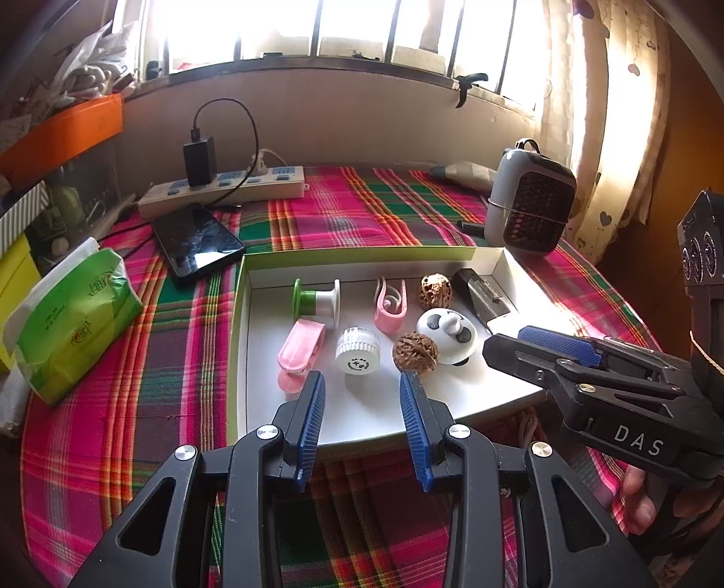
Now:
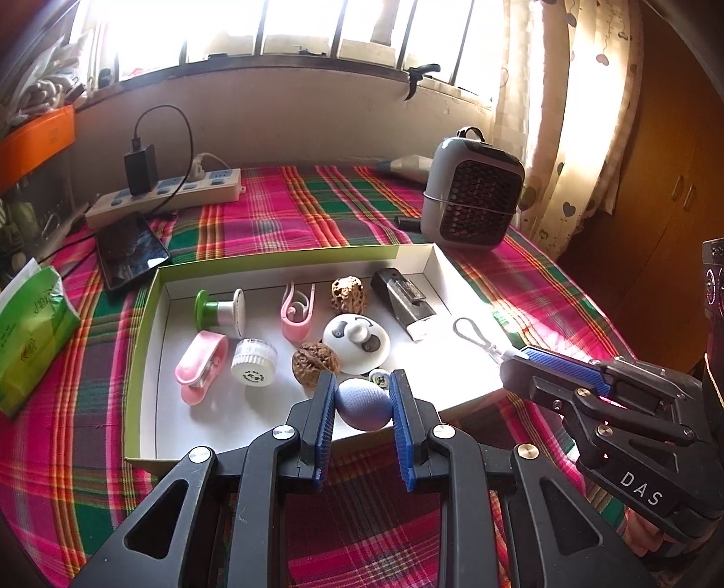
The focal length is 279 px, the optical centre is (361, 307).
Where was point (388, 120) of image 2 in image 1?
[440, 126]
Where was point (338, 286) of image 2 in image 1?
[428, 282]
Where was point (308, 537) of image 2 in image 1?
[411, 520]
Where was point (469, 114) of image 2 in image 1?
[514, 123]
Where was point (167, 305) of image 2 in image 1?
[249, 294]
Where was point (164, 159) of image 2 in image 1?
[218, 153]
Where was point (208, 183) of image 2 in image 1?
[273, 179]
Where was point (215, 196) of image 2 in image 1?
[280, 191]
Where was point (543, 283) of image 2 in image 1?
[589, 289]
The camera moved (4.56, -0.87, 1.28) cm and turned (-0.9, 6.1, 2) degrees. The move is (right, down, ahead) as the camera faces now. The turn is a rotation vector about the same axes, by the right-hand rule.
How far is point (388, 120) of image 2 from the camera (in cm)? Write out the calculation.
In image 1: (440, 126)
Lens distortion: too large to triangulate
Depth by eye: about 47.9 cm
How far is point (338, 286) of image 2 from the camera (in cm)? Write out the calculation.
In image 1: (428, 282)
Lens distortion: small
Corrected for the turn = (428, 282) rotated by (0.9, -6.1, -2) degrees = (396, 276)
Parallax in x = 396 - 338 = 58 px
Pixels from centre = 396 - 361 = 35 px
Depth = (focal length * move right - pixels from centre * move ahead) / parallax = (279 * 4.56 - 35 * 1.28) / 58 = (1272.24 - 44.8) / 58 = 1227.44 / 58 = 21.2 cm
